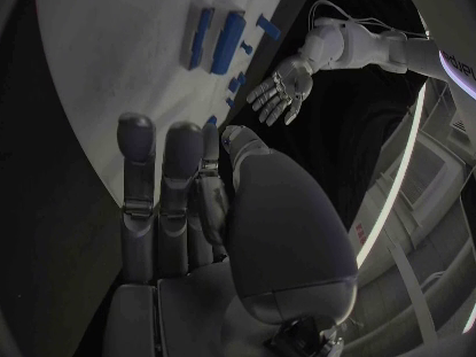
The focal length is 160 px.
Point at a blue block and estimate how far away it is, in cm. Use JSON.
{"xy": [234, 25], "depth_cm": 13.4}
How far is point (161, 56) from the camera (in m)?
0.11
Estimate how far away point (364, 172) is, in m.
1.05
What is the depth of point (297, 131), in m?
0.90
